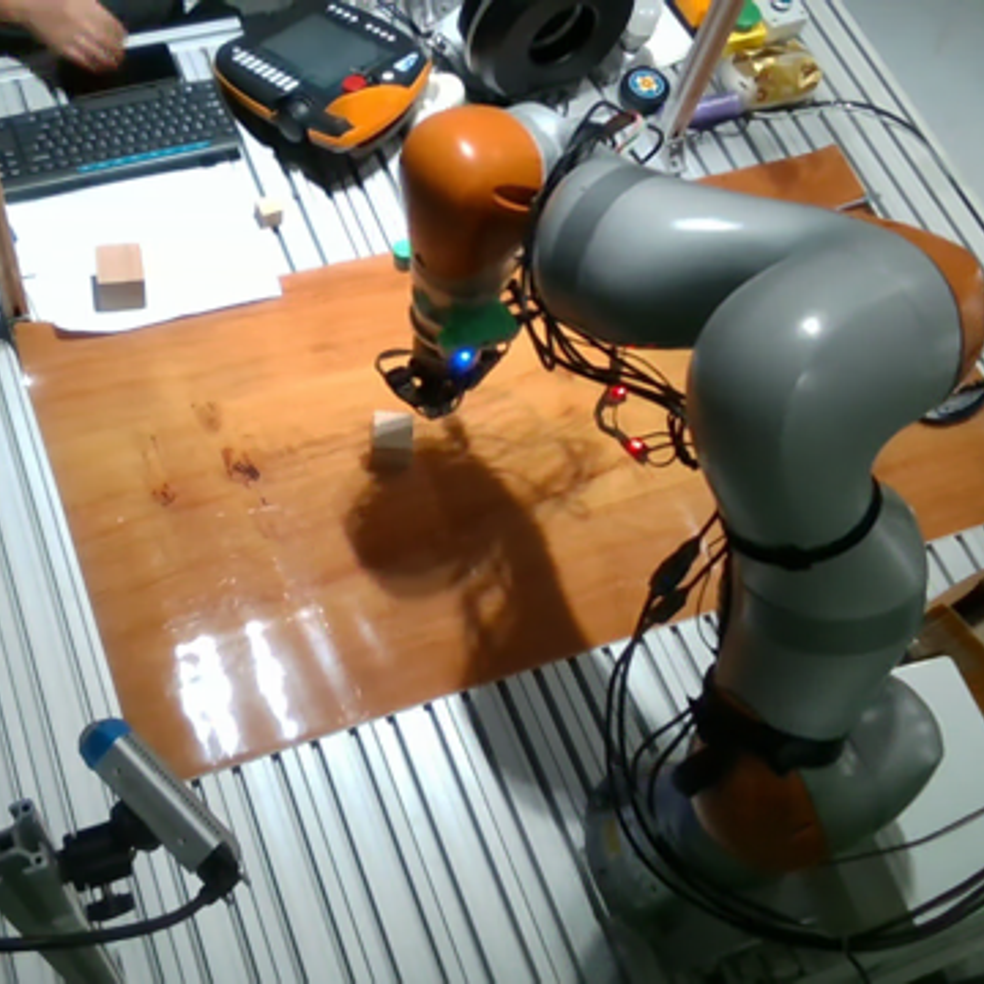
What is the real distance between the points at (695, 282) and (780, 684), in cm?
29.9
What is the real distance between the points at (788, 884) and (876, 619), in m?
0.24
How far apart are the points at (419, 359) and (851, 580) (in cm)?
57.0
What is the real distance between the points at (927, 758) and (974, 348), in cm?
36.6
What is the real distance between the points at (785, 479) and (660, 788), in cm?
50.5
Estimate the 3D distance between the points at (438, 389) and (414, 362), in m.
0.05
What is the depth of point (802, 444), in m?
0.76
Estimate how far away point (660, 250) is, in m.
0.88
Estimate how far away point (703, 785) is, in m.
0.97
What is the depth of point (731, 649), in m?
0.95
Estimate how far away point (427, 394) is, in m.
1.37
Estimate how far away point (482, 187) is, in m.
1.03
